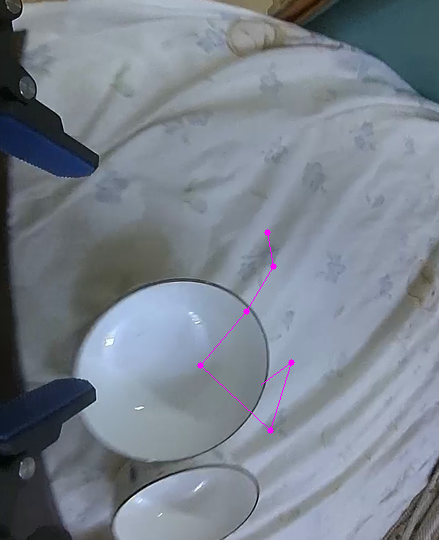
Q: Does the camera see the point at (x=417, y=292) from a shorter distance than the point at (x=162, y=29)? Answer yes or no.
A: no
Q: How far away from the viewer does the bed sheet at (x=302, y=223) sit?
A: 9.7in
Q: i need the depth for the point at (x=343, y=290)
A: 10.6in
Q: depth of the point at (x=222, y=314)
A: 7.5in
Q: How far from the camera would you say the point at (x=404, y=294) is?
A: 12.1in
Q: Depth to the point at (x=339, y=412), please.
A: 11.2in
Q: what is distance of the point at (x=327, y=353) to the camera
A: 10.7in
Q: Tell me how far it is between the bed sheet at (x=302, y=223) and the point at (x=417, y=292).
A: 7.2in
